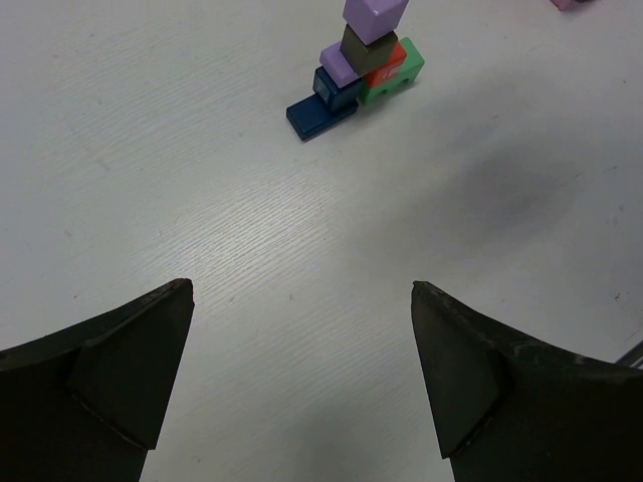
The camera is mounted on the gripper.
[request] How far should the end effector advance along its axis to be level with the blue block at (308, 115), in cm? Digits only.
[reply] 22.7
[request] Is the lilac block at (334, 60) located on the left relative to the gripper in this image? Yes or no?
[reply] No.
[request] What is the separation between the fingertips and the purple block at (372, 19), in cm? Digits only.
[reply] 20.2
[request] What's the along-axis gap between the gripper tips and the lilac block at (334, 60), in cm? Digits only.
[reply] 22.7
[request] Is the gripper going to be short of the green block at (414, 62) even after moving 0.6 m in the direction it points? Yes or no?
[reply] No.
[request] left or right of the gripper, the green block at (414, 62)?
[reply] right
